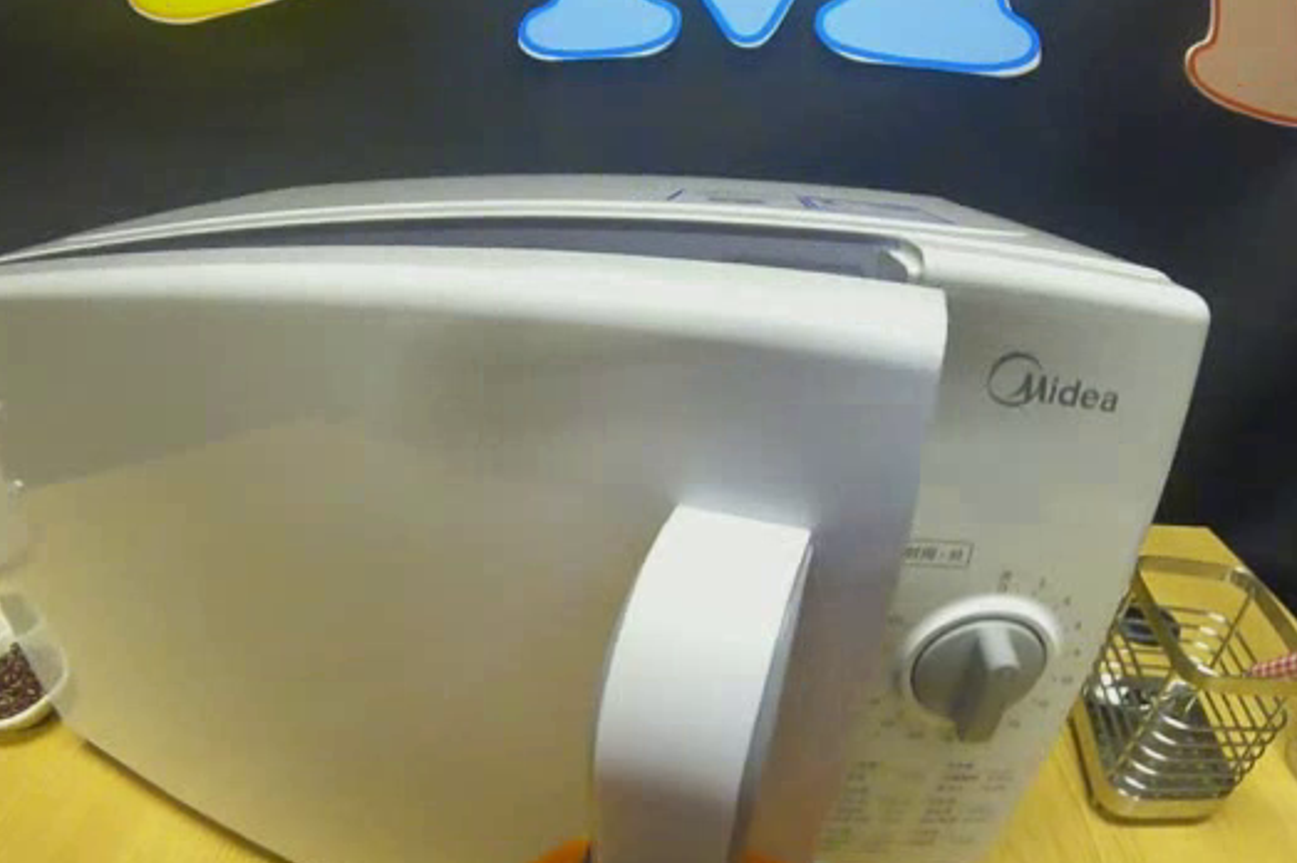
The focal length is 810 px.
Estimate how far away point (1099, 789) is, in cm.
28.8
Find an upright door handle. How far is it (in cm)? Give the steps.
Position in the image: (698, 703)
Edge pixels: (594, 754), (752, 788)
Size in pixels = sqrt((752 - 594)^2 + (788 - 754)^2) = 162 px
Real size: about 2.0 cm
Depth = focal length * real size / size in pixels = 810 * 2.0 / 162 = 10.0 cm
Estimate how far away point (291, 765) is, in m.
0.186
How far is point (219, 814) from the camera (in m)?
0.234
